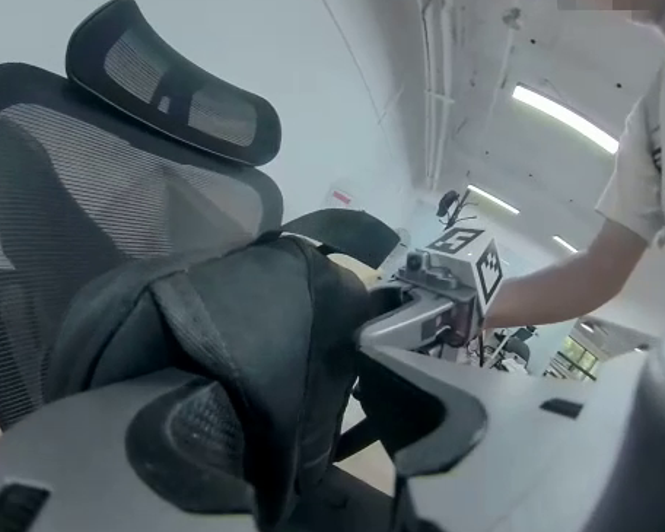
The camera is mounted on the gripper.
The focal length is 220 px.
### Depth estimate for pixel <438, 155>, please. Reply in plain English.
I'd estimate 3.50 m.

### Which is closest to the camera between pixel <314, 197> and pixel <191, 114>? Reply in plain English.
Looks like pixel <191, 114>.

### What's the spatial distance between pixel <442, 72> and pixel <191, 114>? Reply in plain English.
Around 2.67 m.

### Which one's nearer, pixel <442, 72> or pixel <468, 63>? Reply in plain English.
Pixel <442, 72> is closest.

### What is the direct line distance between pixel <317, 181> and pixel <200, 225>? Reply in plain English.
Looks like 1.84 m.

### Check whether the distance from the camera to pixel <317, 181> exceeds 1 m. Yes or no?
yes

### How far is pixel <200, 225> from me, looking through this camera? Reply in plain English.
0.31 m or so.

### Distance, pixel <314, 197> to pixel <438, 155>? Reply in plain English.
It comes to 2.82 m.

